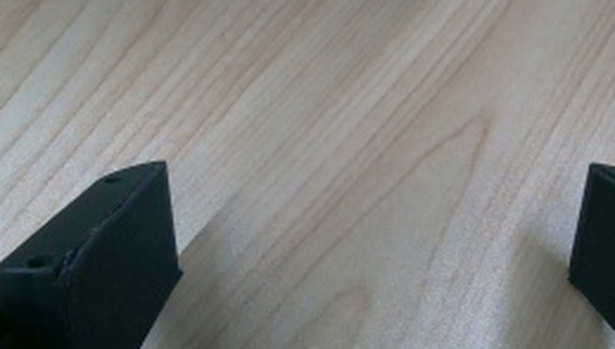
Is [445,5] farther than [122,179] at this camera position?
Yes

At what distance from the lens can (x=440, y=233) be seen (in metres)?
0.104

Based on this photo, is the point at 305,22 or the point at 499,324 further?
the point at 305,22

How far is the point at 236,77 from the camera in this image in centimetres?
12.5

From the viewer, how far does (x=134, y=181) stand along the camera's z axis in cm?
8.7

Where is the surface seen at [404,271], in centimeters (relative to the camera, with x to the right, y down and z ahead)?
(1.9, 1.9, 10.1)

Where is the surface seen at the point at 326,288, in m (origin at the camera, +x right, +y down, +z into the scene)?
(0.004, 0.022, 0.100)

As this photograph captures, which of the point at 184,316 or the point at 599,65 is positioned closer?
the point at 184,316

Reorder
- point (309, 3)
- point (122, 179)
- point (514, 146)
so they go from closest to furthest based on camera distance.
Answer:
point (122, 179) < point (514, 146) < point (309, 3)

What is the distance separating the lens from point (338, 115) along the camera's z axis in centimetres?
11.8

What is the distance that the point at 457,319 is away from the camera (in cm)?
9.6

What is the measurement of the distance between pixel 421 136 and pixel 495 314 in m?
0.041

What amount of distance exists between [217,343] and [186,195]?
0.104ft

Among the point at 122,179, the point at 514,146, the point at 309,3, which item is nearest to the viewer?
the point at 122,179

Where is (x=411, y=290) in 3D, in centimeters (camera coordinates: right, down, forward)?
(2.0, 2.3, 9.9)

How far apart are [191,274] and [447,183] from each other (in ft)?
0.184

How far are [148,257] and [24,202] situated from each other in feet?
0.144

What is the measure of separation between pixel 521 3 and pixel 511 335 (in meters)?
0.086

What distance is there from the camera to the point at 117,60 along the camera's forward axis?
0.128 meters

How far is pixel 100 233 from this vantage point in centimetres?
7.2

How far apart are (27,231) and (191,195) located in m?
0.034

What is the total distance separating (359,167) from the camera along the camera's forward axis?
11.2 cm

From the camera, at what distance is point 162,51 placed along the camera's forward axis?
0.129m
